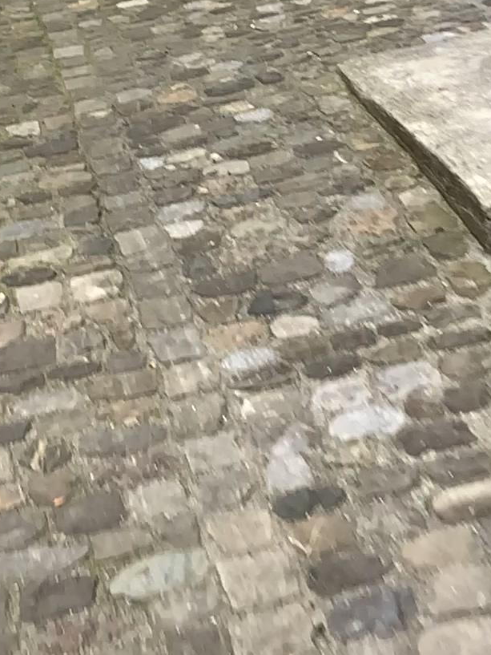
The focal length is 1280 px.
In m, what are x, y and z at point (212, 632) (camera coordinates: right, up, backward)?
(-0.04, -0.38, -1.71)

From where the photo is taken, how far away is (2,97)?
3.48m

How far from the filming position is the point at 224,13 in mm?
3878

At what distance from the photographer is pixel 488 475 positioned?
1.89 meters

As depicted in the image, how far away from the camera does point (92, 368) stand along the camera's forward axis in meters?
2.24

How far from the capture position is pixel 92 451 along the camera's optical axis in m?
2.04

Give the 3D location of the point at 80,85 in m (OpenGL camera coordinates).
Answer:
(-0.45, 0.66, -3.47)

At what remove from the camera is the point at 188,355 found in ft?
7.33

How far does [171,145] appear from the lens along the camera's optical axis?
9.83 feet

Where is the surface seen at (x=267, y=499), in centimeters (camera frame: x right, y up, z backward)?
(3, -25, -191)

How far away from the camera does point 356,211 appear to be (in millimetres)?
2575

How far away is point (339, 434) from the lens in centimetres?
201
